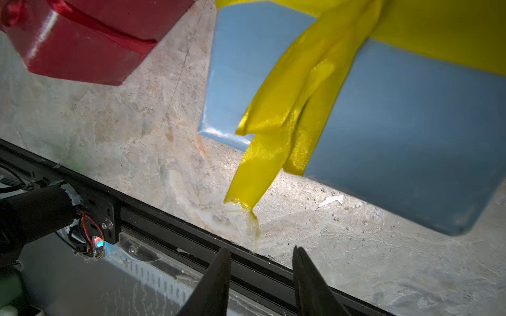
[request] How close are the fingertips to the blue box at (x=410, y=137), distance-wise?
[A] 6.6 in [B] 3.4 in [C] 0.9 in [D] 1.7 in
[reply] B
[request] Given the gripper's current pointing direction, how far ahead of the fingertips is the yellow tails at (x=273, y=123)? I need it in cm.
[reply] 1.7 cm.
